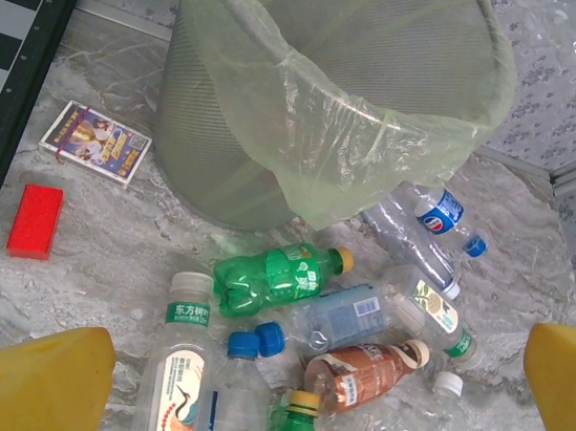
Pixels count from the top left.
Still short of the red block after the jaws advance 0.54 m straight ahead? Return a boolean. false
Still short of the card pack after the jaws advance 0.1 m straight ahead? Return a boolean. true
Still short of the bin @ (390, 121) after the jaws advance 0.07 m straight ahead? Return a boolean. true
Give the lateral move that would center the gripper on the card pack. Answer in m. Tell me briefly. My estimate is 0.225 m left.
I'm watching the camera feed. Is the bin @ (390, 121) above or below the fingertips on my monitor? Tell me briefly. In the picture, the bin @ (390, 121) is above the fingertips.
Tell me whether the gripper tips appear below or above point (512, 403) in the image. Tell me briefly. In the image, the gripper tips are above point (512, 403).
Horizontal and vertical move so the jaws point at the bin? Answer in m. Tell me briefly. Adjust 0.041 m right and 0.010 m up.
